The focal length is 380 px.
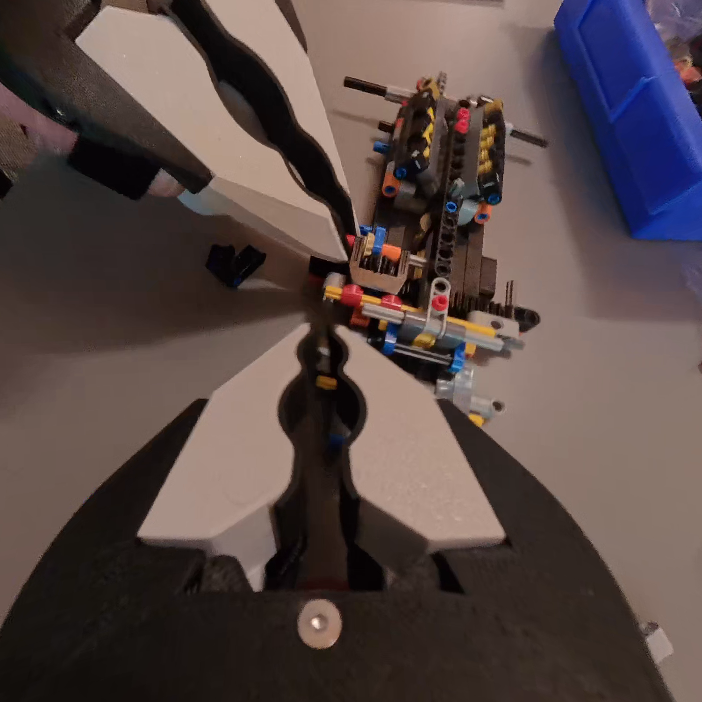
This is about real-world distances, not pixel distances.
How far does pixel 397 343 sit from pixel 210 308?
0.084 m

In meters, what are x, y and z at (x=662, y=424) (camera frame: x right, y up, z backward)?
(0.142, -0.035, -0.185)

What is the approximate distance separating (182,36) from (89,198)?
0.108m

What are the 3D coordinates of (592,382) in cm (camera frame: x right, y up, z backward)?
(11.2, -1.6, -18.7)

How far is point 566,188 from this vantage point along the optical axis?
232mm

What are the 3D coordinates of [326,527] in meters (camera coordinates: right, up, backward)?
(-0.010, -0.068, -0.141)

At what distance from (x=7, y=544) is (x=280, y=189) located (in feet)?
0.502

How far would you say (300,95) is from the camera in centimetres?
13.0

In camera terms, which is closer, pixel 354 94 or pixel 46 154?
pixel 46 154

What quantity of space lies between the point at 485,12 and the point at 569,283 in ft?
0.717

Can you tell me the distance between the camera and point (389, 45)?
0.829ft

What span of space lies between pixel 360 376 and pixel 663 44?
0.242m

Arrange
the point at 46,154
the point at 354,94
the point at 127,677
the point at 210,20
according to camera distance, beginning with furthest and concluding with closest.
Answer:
the point at 354,94 → the point at 46,154 → the point at 210,20 → the point at 127,677

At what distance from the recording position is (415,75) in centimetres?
24.7

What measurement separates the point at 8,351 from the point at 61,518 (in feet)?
0.233

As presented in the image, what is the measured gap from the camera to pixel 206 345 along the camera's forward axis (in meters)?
0.158

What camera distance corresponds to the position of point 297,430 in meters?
0.153

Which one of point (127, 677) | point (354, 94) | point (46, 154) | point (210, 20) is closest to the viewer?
point (127, 677)

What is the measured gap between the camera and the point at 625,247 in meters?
0.223

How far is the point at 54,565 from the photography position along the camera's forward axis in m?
0.054

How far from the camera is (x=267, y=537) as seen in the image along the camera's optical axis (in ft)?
0.227

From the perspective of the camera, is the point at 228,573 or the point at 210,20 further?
the point at 210,20

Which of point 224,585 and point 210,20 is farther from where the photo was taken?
point 210,20
